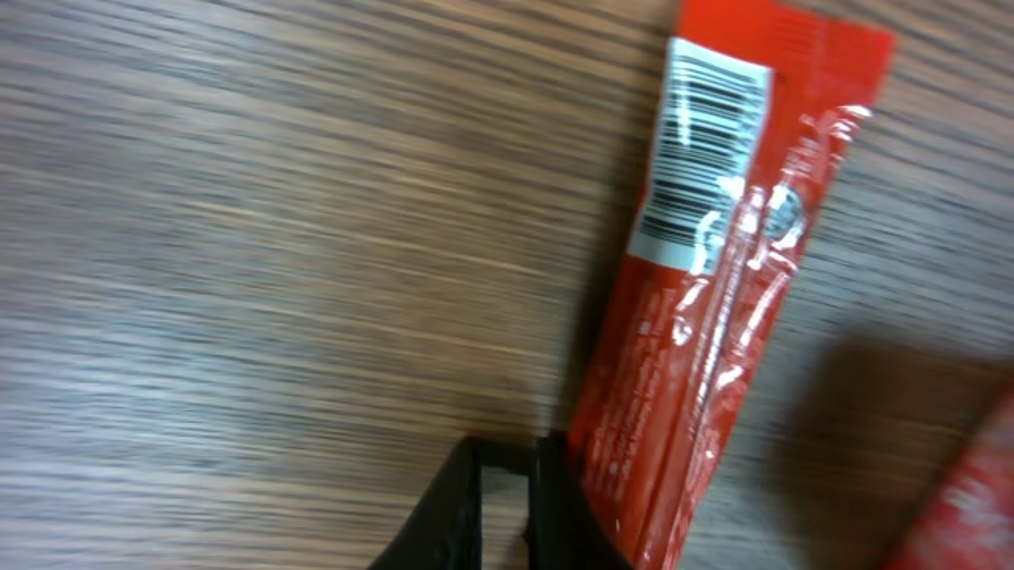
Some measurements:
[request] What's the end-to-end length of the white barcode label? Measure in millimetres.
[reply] Approximately 32 mm
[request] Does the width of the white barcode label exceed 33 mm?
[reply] No
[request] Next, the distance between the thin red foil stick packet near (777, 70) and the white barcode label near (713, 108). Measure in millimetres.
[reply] Approximately 11 mm
